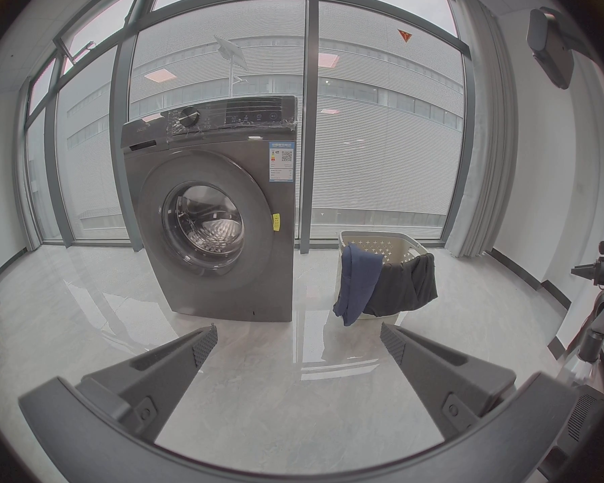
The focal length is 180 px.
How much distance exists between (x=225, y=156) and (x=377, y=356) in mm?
875

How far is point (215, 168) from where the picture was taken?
434 millimetres

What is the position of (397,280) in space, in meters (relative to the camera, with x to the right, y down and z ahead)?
(0.364, 0.149, 0.614)

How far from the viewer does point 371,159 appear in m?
1.200

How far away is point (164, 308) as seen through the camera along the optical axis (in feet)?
2.373

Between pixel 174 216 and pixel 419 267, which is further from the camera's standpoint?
pixel 419 267

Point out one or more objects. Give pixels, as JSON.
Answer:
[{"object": "tripod stand", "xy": [599, 298]}]

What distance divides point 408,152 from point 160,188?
1.597 m

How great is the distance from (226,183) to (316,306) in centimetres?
69.0

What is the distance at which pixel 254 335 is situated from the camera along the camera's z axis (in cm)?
67.1

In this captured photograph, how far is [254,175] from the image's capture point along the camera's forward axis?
0.457 m

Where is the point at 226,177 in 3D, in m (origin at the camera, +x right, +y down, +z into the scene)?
(-0.206, -0.177, 0.440)

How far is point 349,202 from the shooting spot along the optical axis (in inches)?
52.72

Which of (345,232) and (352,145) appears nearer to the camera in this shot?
(345,232)

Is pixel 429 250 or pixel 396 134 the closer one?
pixel 396 134

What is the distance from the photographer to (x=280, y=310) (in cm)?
69.2

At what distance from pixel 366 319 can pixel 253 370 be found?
1.781ft

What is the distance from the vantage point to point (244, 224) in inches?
19.70
